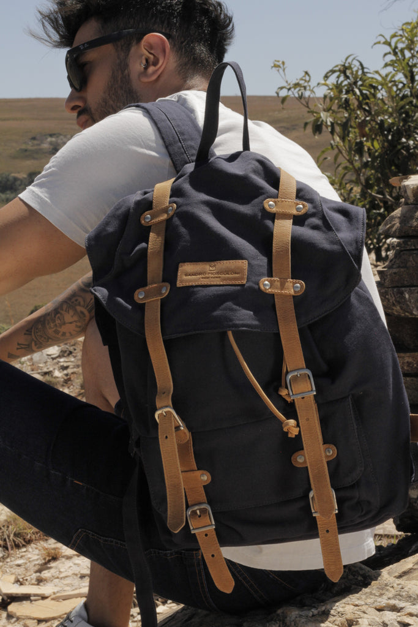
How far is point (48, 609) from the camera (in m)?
1.972
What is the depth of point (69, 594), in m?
2.031
